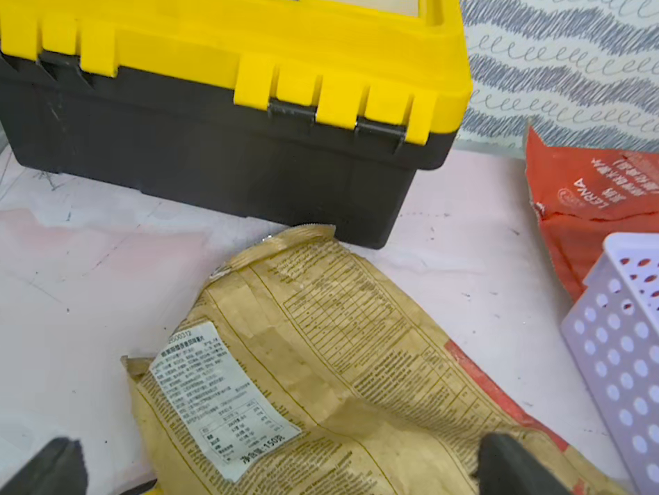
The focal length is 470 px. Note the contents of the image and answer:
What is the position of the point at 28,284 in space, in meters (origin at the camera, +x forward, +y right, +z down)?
(0.327, -0.222, 0.025)

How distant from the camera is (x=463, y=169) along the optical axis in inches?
19.26

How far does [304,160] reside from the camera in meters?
0.331

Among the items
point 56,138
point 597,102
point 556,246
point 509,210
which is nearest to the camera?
point 56,138

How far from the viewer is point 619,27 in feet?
1.482

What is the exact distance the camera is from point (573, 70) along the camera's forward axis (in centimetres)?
48.3

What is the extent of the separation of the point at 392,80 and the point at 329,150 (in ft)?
0.227

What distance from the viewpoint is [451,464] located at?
0.272m

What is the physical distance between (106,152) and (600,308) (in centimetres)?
37.4

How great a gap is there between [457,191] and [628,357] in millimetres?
198

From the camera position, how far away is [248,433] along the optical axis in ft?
0.853

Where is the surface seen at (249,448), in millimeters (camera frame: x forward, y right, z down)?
(251, -43, 95)

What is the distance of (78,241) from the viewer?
0.357 m

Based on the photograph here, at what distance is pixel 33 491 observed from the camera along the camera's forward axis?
0.078 meters

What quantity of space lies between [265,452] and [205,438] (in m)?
0.032

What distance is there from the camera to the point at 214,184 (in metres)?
0.370

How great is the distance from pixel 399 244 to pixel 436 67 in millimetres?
171

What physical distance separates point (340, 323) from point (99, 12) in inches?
9.60

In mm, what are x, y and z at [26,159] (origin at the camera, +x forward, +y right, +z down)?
(380, -267, -73)

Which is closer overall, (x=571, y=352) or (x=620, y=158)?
(x=571, y=352)

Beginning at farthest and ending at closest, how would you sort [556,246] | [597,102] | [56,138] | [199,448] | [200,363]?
1. [597,102]
2. [556,246]
3. [56,138]
4. [200,363]
5. [199,448]

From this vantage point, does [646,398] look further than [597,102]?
No

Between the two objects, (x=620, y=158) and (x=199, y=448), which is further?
(x=620, y=158)
